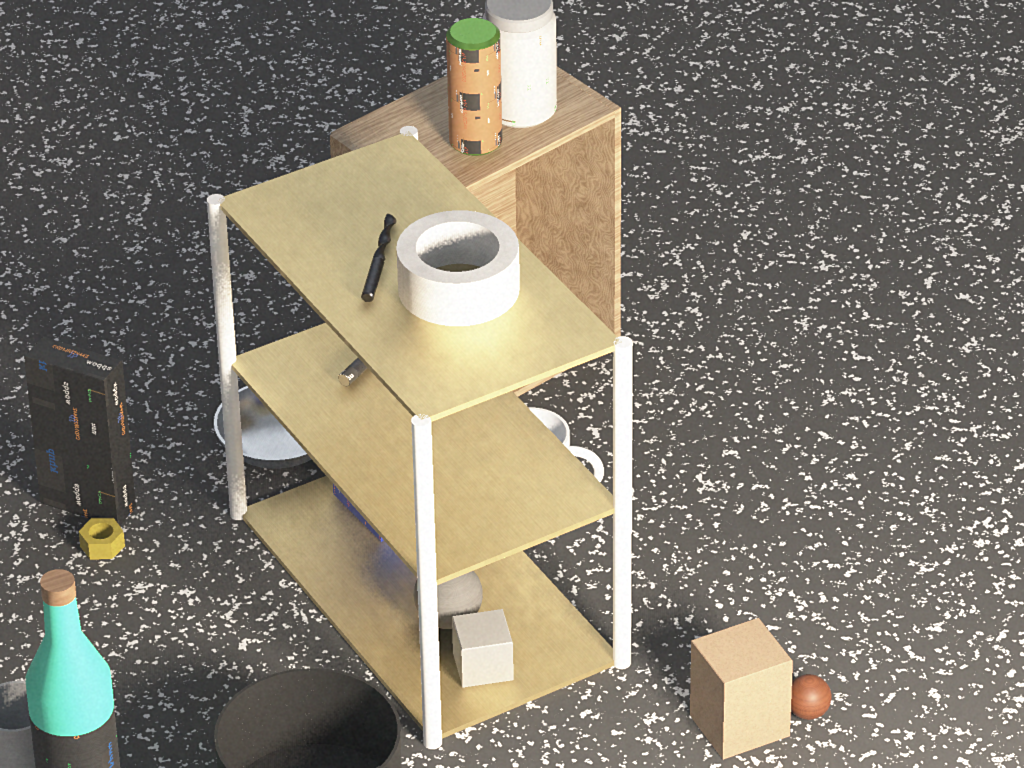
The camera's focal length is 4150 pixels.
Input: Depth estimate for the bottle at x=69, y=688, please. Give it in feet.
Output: ~12.0 ft.
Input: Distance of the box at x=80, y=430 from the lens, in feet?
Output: ~13.4 ft.
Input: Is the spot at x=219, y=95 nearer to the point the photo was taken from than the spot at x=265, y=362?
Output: Nope.
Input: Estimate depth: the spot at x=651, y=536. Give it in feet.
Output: ~13.5 ft.
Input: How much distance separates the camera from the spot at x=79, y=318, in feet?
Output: ~14.5 ft.
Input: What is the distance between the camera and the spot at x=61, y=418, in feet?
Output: ~13.4 ft.
